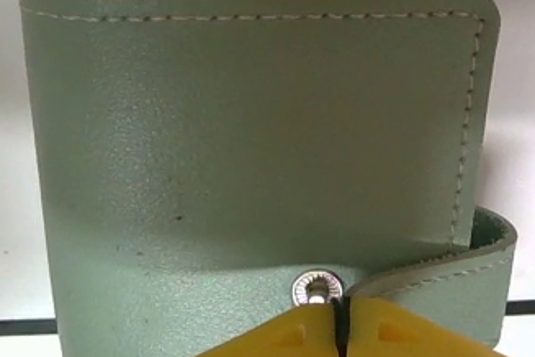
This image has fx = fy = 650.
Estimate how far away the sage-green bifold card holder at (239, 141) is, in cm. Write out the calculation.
Real span: about 7.0 cm
Edges: (43, 199), (481, 150)
Apparent span = sqrt((481 - 43)^2 + (199 - 150)^2) = 441 px
Depth = focal length * real span / apparent span = 650 * 7.0 / 441 = 10.3 cm
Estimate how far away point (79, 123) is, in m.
0.093
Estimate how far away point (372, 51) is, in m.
0.092
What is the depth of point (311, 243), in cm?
10.3
